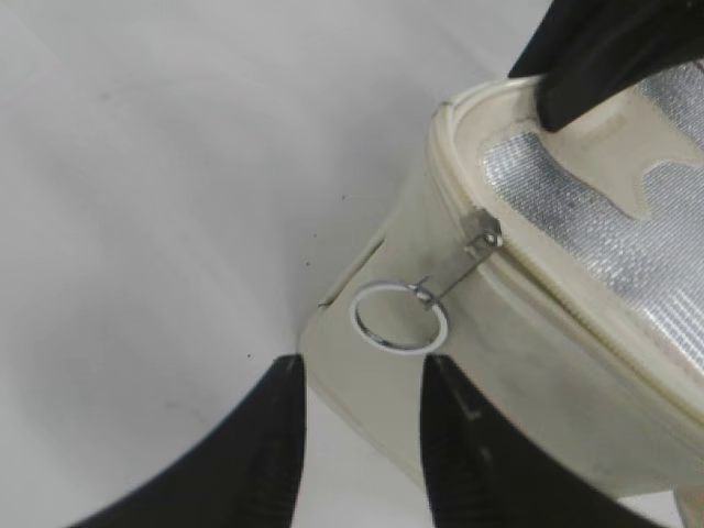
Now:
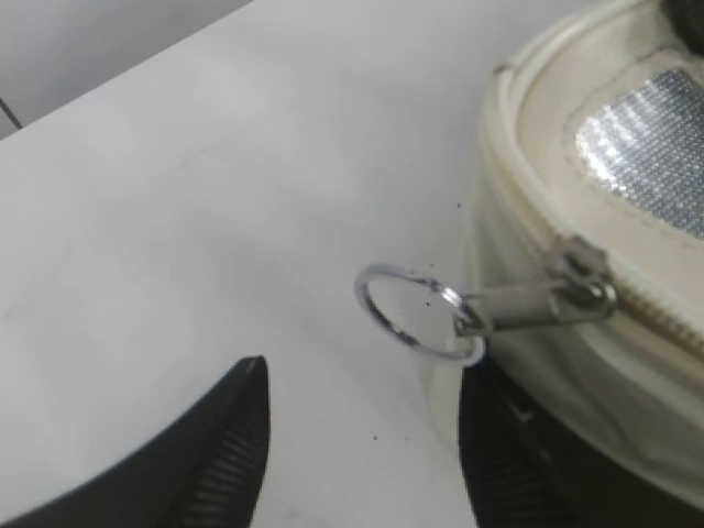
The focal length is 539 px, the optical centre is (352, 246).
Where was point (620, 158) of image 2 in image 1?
[501, 175]
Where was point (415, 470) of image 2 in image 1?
hidden
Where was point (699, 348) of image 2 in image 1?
[533, 276]
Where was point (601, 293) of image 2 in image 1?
[493, 240]
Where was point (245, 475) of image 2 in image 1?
on the gripper
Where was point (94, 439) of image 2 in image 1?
out of view
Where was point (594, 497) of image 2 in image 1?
on the gripper
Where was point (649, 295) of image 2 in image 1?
[514, 246]
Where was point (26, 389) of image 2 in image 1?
out of view
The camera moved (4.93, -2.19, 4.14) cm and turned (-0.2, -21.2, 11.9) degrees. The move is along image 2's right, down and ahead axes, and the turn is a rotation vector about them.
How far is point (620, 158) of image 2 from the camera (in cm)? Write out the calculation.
Same point in image 1: (501, 175)
Lens distortion: small
With the camera's turn undone = (501, 175) rotated by (0.2, 21.2, -11.9) degrees = (728, 101)
Parallax in x = 728 − 620 = 108 px
Pixels from centre = 728 − 352 = 376 px
Depth = (focal length × move right − pixels from centre × move ahead) ÷ parallax = (539 × 4.93 − 376 × 4.14) ÷ 108 = (2657.27 − 1556.64) ÷ 108 = 1100.63 ÷ 108 = 10.2 cm
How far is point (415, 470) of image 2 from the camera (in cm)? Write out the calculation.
Same point in image 1: hidden, so can't triangulate
Depth by eye ≈ 19.6 cm
